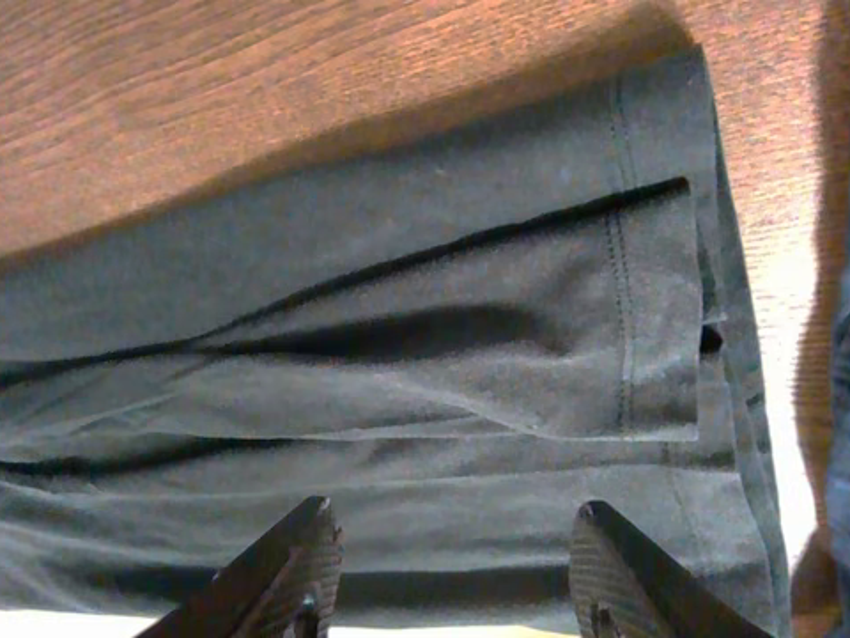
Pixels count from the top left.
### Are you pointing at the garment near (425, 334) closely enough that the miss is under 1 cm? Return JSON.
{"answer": false}

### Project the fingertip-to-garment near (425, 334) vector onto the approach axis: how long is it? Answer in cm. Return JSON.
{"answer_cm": 11.8}

